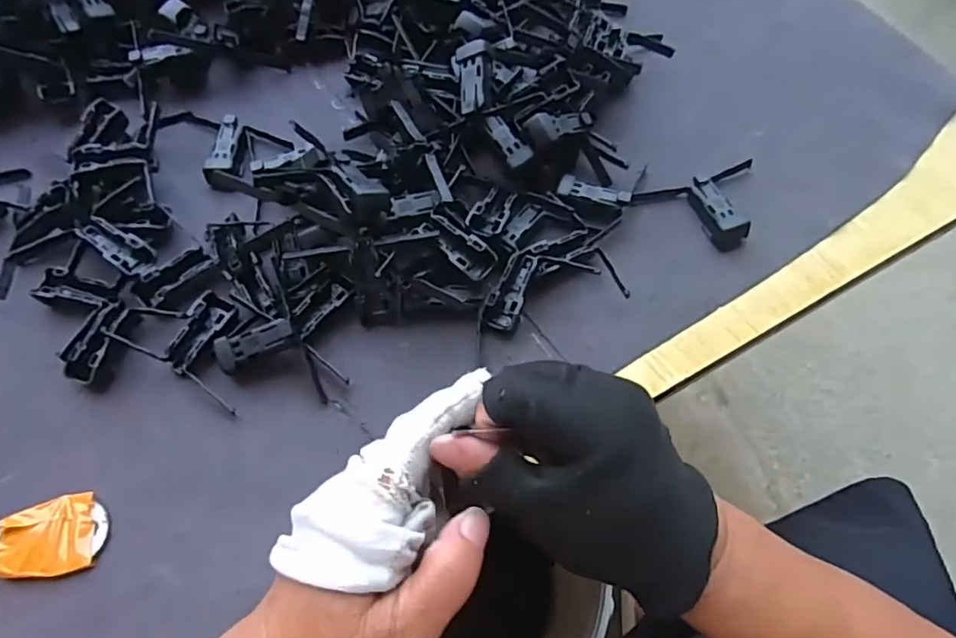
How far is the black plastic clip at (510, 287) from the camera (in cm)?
33.3
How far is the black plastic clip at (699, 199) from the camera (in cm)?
36.3
